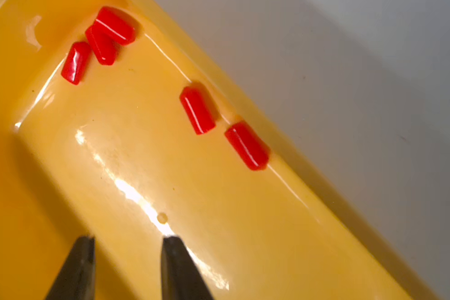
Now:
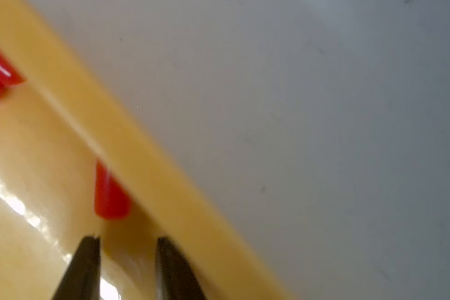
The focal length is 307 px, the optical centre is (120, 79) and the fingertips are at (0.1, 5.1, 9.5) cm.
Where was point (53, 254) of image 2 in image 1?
[147, 149]
